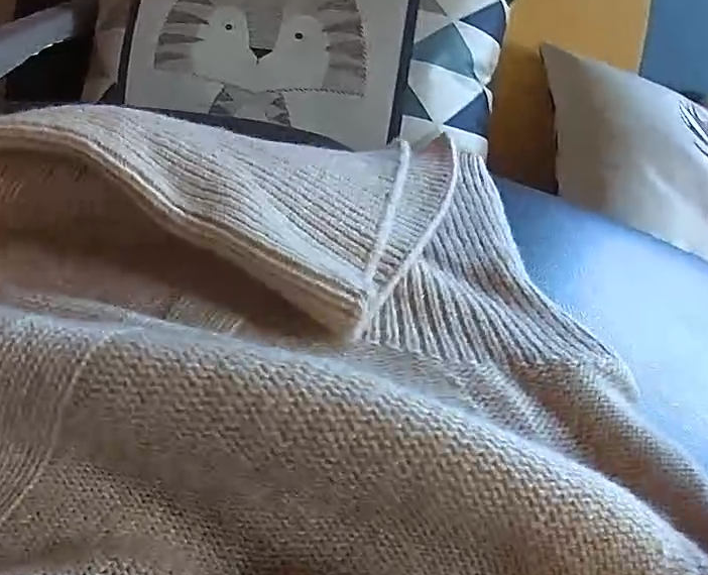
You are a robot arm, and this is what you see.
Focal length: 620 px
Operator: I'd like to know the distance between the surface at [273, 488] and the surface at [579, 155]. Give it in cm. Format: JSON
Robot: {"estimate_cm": 70}
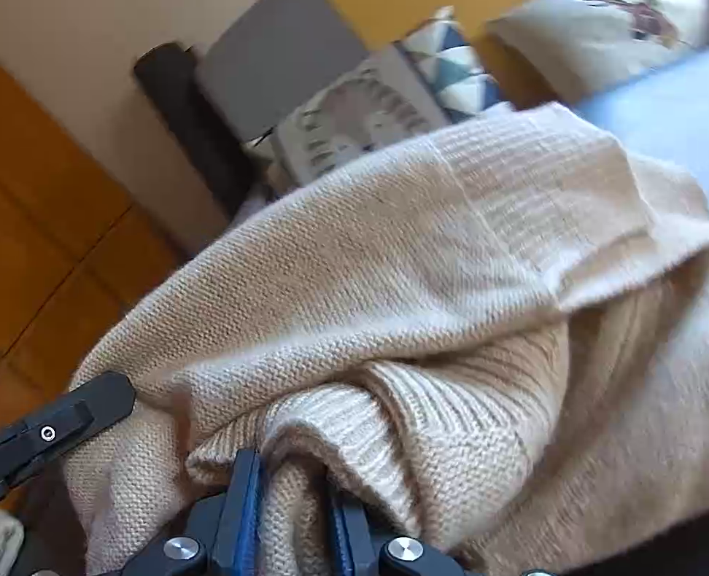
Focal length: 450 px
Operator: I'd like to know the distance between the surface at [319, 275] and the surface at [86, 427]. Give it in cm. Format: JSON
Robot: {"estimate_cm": 9}
